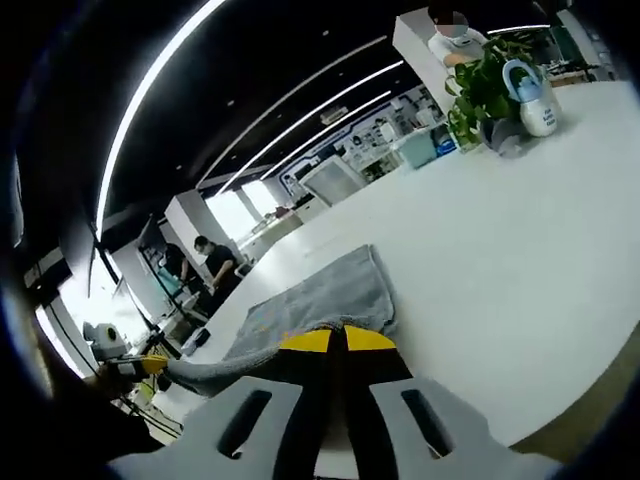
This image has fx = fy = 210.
[request] how much behind the point at (273, 313) is the point at (293, 150)
Answer in a sentence.
[reply] Depth-wise, the point at (293, 150) exceeds the point at (273, 313) by 211.2in.
[request] how much behind the point at (404, 265) is the point at (355, 244)
Answer in a sentence.
[reply] Depth-wise, the point at (355, 244) exceeds the point at (404, 265) by 7.7in.
[request] how much behind the point at (392, 204) is the point at (440, 100)
Answer in a sentence.
[reply] Depth-wise, the point at (440, 100) exceeds the point at (392, 204) by 87.1in.
[request] What depth would a depth sensor at the camera report for the point at (359, 220)? Answer in a sentence.
[reply] The picture puts the point at (359, 220) at a depth of 25.6in.
